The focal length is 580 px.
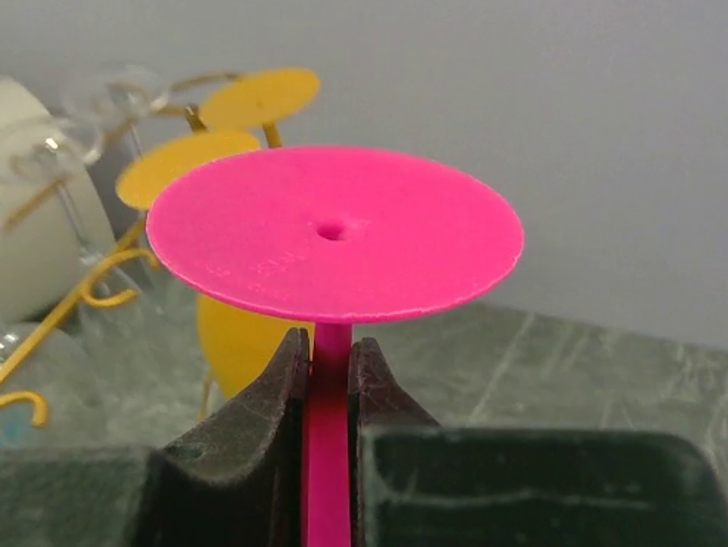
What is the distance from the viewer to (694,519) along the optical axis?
3.4 cm

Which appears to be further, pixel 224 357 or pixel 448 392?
pixel 448 392

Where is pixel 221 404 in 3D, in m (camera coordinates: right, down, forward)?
(-0.147, 0.136, 0.597)

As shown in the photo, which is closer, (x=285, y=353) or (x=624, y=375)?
(x=285, y=353)

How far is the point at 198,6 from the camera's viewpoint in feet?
1.785

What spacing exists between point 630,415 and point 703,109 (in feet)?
0.968

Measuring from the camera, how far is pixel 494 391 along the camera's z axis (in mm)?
601

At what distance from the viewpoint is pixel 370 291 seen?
0.341 ft

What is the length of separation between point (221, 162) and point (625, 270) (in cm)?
55.4

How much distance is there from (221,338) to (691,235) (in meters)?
0.452

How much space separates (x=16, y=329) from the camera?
33.8 centimetres

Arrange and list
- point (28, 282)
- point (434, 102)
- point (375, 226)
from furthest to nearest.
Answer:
point (28, 282)
point (434, 102)
point (375, 226)

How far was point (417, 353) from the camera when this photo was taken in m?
0.641

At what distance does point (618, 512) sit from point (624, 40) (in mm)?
496

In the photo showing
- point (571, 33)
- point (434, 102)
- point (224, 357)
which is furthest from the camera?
point (434, 102)

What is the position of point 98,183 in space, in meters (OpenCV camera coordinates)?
(-0.351, -0.118, 0.760)

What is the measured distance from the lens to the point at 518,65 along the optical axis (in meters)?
0.492

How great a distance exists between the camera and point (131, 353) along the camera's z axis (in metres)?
0.652

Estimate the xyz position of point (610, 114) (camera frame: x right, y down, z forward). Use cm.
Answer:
(21.1, -13.6, 49.3)

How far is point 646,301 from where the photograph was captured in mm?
617

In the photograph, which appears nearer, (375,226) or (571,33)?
(375,226)

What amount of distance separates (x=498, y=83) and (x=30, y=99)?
0.464 meters

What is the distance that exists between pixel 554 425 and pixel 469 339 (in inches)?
5.18
